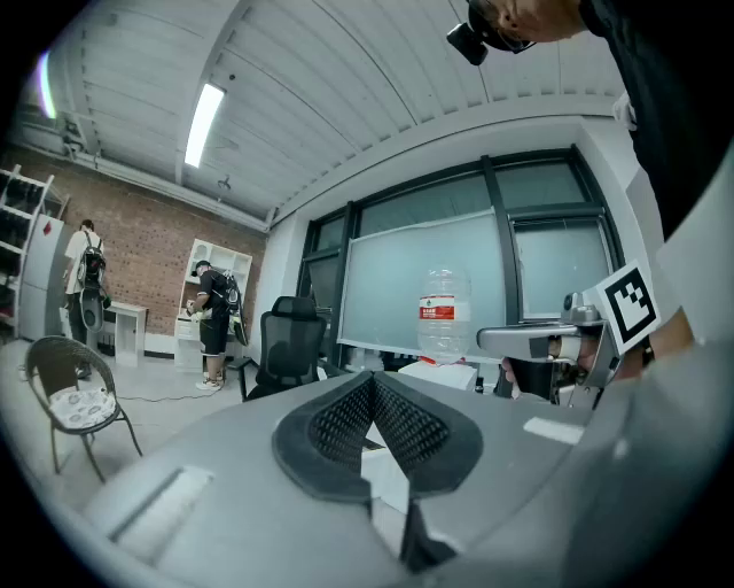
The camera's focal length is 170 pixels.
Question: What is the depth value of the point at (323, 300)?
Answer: 2.21 meters

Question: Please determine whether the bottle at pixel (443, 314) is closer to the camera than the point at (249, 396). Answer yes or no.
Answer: Yes

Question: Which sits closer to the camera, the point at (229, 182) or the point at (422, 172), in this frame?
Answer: The point at (422, 172)

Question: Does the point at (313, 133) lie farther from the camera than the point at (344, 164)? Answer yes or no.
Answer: No

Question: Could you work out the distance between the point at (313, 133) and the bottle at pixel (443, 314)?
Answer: 2.05 meters

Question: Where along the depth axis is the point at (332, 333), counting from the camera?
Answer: 1.88 meters

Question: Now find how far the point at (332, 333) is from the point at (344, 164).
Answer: 2.00 meters

